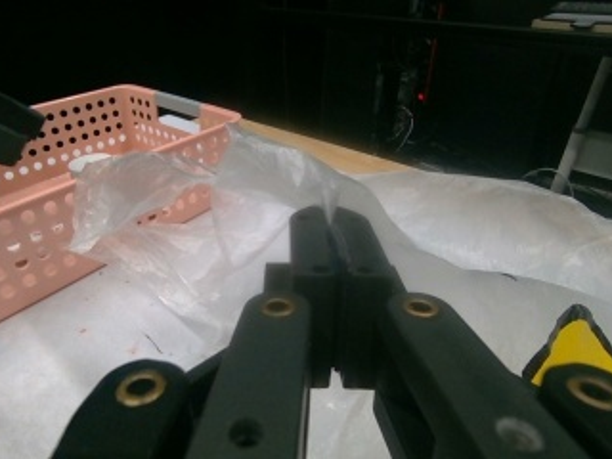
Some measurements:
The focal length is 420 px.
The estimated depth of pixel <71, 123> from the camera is 459 millimetres.
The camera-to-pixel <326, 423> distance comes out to 217 millimetres.
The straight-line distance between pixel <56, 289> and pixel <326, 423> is 223 millimetres.
